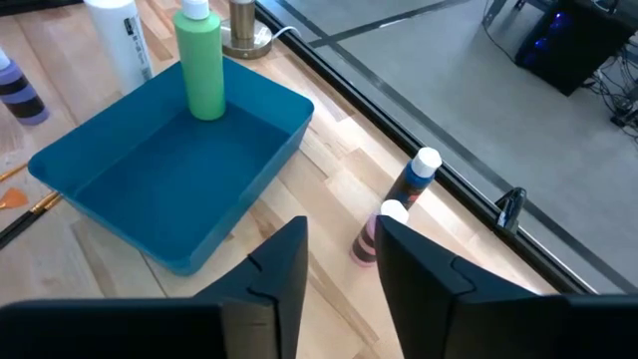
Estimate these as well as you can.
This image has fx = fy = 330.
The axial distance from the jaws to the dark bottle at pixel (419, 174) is 24 centimetres.
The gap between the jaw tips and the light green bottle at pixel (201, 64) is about 34 centimetres.
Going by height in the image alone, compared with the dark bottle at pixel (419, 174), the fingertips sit lower.
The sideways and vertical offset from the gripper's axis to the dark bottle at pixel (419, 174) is 10 centimetres right and 7 centimetres down.
